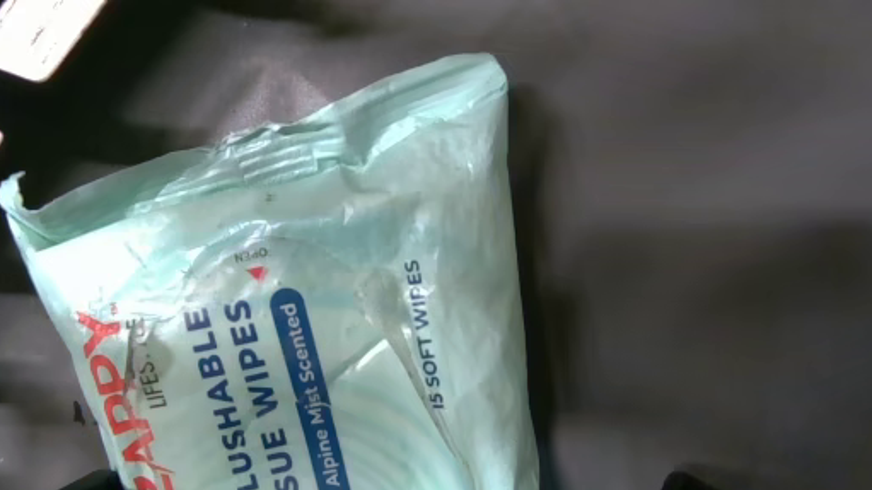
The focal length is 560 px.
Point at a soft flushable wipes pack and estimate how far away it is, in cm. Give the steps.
Pixel: (275, 272)
Edge pixels: (80, 383), (522, 333)
Size in pixels = sqrt((522 - 80)**2 + (383 - 333)**2) = 445 px
True size ~ 6.7 cm
Distance = focal length * true size / size in pixels = 560 * 6.7 / 445 = 8.4 cm
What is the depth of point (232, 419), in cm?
8.3
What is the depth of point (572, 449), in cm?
10.1
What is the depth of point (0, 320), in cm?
11.1
